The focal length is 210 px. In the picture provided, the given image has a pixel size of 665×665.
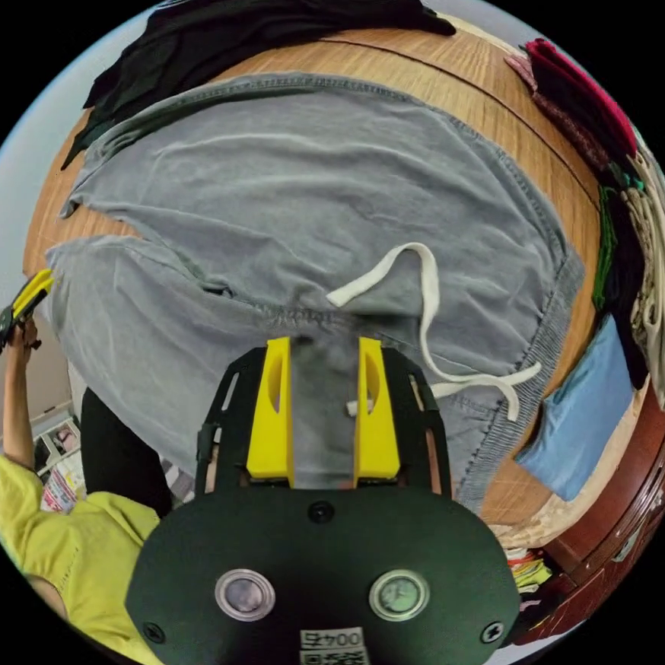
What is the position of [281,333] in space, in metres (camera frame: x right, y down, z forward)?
(-0.042, 0.001, 0.171)

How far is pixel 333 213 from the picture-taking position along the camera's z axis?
17.4 centimetres

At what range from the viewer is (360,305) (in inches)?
6.86

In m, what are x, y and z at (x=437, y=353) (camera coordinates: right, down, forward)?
(0.095, 0.017, 0.177)

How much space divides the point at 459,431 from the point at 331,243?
8.84 inches

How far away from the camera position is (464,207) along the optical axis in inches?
6.33

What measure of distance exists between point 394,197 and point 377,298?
0.10 meters

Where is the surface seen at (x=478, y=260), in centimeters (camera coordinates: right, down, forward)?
(13.6, -6.9, 16.6)

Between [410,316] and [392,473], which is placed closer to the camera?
[392,473]

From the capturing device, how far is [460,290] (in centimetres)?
16.7

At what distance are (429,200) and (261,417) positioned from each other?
215mm

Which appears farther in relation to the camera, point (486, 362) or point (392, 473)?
point (486, 362)

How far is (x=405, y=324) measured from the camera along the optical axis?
0.18 meters

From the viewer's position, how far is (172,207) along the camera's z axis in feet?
0.56

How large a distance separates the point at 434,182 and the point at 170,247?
27.3 centimetres

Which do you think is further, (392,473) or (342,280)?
(342,280)

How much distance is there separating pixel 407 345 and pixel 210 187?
25.6cm

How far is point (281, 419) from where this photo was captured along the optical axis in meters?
0.07

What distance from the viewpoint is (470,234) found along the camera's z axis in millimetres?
165

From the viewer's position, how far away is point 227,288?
0.17m

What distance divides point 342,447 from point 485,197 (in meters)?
0.29
